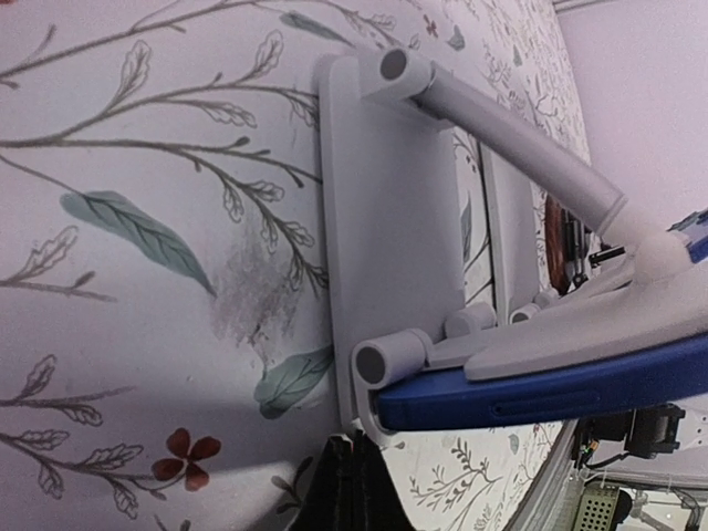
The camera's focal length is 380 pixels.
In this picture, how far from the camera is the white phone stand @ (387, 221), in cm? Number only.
10.5
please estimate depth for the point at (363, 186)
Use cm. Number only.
9.9
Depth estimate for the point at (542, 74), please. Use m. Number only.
0.335
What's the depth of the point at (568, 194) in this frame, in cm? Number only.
7.4
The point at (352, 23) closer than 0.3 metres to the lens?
Yes
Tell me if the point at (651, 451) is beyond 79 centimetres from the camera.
No
